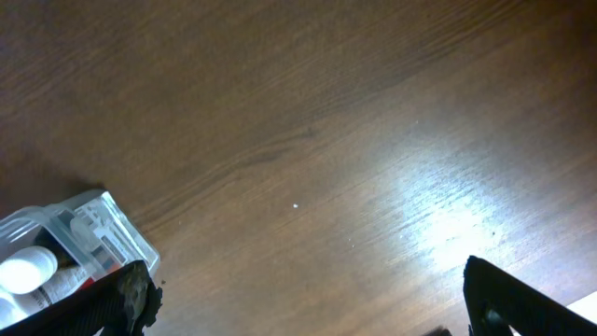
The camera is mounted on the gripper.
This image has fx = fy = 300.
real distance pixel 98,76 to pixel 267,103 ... 17.0 centimetres
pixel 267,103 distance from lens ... 31.7 centimetres
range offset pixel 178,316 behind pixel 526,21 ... 5.5 centimetres
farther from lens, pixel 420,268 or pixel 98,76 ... pixel 420,268
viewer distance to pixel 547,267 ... 38.6 centimetres
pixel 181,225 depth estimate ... 34.2 centimetres
